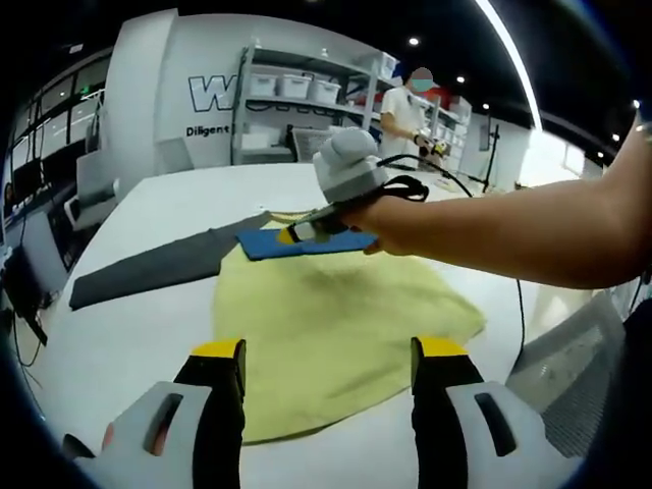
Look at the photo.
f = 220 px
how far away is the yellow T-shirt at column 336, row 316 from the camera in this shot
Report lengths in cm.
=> 25.1 centimeters
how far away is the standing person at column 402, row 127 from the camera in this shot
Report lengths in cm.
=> 136.7 centimeters
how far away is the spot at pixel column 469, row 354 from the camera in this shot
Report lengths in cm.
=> 20.9 centimeters
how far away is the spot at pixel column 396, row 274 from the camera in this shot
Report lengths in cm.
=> 33.7 centimeters
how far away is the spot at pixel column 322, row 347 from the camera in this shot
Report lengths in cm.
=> 20.9 centimeters
